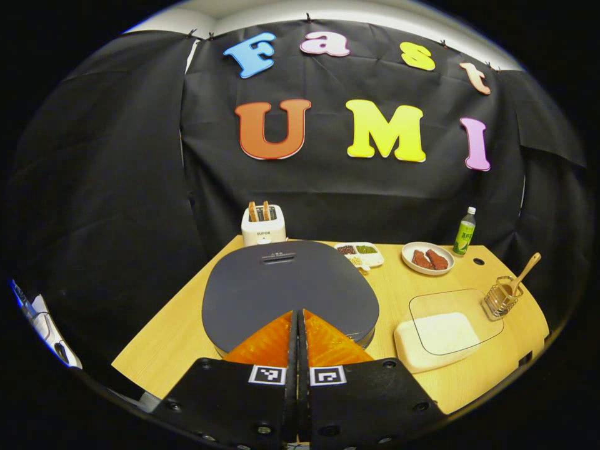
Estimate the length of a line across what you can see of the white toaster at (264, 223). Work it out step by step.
Real span ≈ 12.2 cm
Endpoints: (241, 227), (283, 221)
Apparent span = √((283 − 241)² + (227 − 221)²) = 42 px
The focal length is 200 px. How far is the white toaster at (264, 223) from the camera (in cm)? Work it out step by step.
Depth = focal length × real span / apparent span = 200 × 12.2 / 42 = 58.1 cm
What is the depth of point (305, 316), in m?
0.136
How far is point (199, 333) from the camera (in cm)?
30.7
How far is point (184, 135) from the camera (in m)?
0.718
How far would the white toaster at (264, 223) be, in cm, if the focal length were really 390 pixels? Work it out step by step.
Depth = focal length × real span / apparent span = 390 × 12.2 / 42 = 113.3 cm
